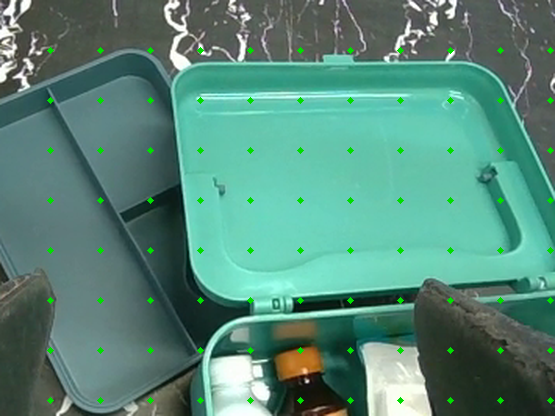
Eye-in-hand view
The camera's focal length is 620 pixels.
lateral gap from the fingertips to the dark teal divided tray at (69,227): 11 cm left
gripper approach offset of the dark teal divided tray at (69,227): 18 cm
